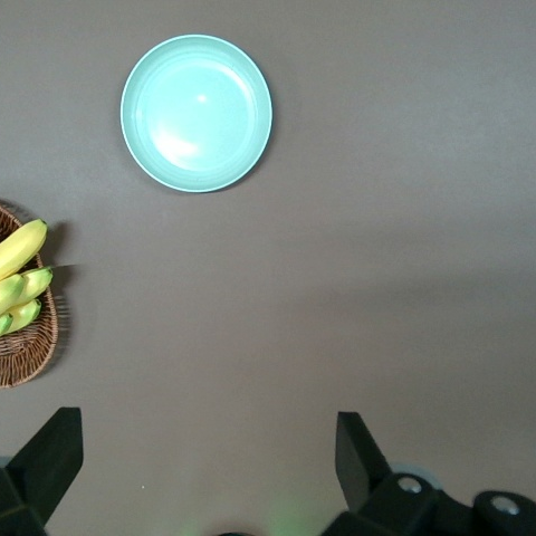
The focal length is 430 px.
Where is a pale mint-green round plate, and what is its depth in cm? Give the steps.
Pixel: (197, 108)
Edges: (196, 35), (196, 191)
Apparent size = 191 - 35 = 156 px
True size: about 19.8 cm
Depth = focal length * true size / apparent size = 430 * 19.8 / 156 = 54.6 cm
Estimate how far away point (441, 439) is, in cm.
66.7
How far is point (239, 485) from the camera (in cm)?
68.6
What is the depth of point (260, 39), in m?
0.57
